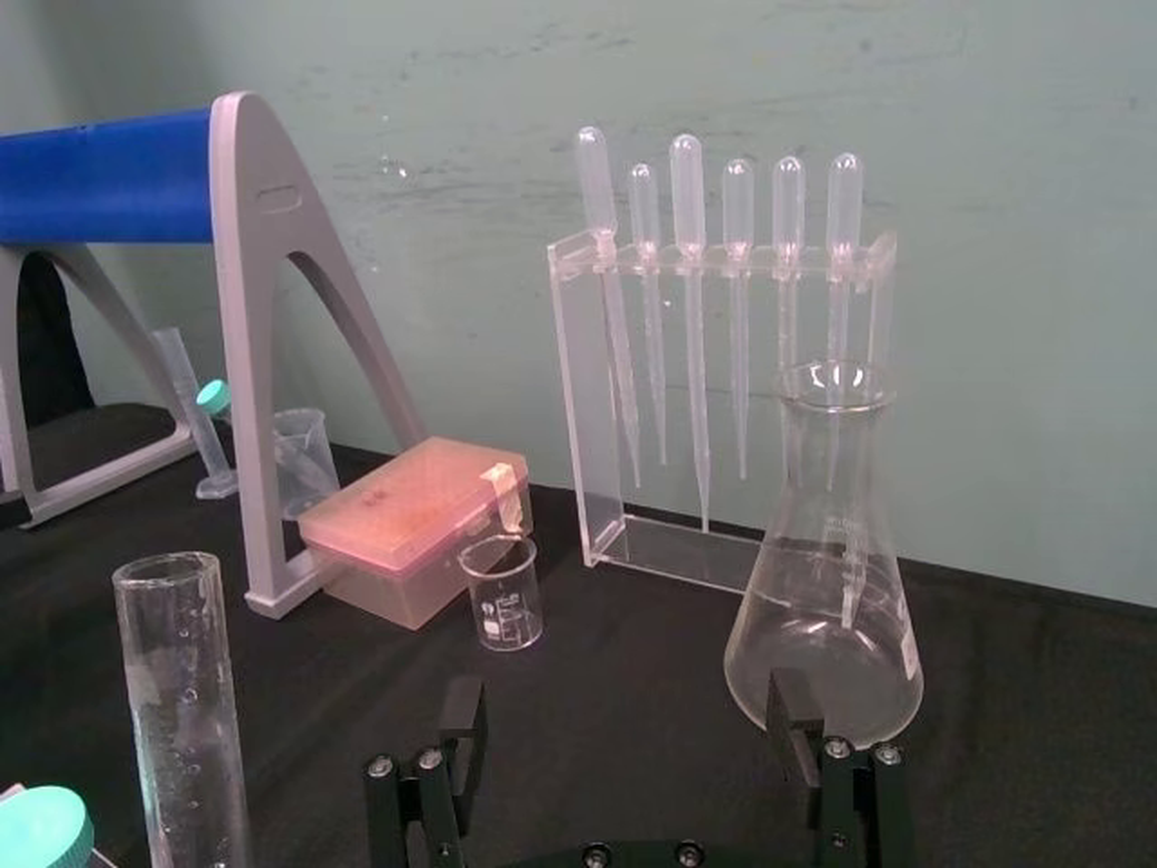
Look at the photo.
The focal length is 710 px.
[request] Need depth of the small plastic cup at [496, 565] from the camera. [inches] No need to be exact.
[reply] 15 inches
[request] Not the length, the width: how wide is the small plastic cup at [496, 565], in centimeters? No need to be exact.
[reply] 3 centimeters
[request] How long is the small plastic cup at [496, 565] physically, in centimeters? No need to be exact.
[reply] 6 centimeters
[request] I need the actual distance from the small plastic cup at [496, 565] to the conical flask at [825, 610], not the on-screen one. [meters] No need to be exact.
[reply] 0.17 meters
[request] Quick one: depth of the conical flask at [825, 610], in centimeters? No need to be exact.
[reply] 31 centimeters
